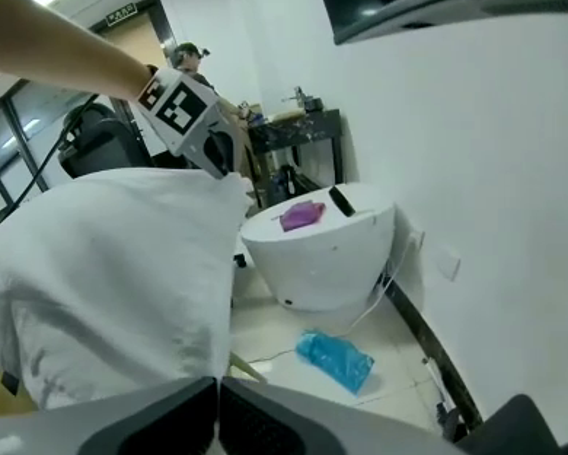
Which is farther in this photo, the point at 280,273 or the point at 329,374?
the point at 280,273

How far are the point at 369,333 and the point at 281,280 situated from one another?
45.2 centimetres

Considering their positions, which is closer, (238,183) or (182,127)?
(182,127)

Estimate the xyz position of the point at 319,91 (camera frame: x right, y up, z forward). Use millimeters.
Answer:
(243, 815, 1306)

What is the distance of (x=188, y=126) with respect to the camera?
0.27 metres

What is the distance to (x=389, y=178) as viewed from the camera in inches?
38.06

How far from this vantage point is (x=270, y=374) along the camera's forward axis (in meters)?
0.80

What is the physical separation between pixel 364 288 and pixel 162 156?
2667 mm

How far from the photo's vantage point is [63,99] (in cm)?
177.8

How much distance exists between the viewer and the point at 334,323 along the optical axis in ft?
3.22

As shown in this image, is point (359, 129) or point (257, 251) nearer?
point (257, 251)

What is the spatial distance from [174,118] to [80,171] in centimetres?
83.9

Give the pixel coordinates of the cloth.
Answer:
(117,283)

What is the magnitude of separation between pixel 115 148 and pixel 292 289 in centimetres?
91.2

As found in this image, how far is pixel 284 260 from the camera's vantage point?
89.7 centimetres

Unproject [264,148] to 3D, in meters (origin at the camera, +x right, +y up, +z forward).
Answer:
(-0.091, 0.417, 1.165)

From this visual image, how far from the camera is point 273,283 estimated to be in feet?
3.35

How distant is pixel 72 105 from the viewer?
1.85 m
